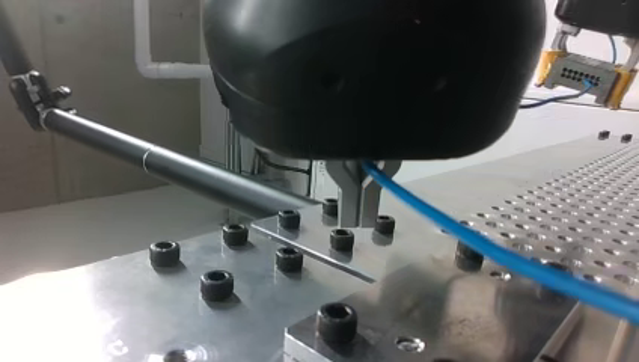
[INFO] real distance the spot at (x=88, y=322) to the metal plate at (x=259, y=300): 1.8 inches.
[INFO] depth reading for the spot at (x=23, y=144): 78.2 inches.
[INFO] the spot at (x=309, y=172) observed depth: 81.3 inches.
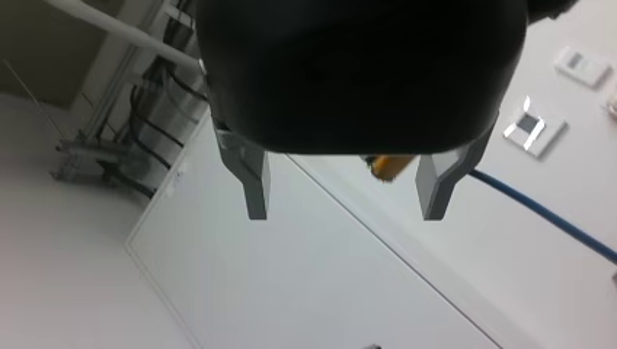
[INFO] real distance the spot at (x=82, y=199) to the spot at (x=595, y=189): 69.2 inches.
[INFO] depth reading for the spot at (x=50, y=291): 50.1 inches.
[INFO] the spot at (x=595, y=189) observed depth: 46.9 inches.
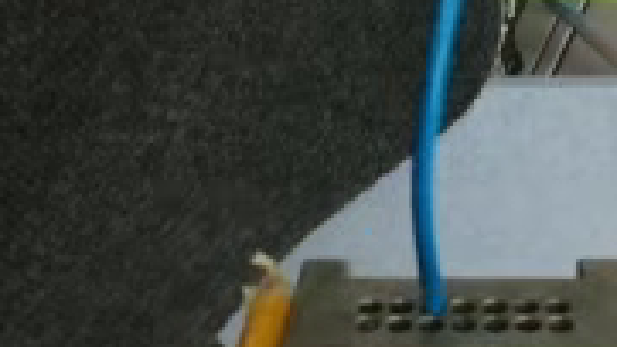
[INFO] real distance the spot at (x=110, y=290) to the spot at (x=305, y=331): 13.3 inches.
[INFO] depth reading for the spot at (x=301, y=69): 18.0 inches.
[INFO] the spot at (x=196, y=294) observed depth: 18.6 inches.
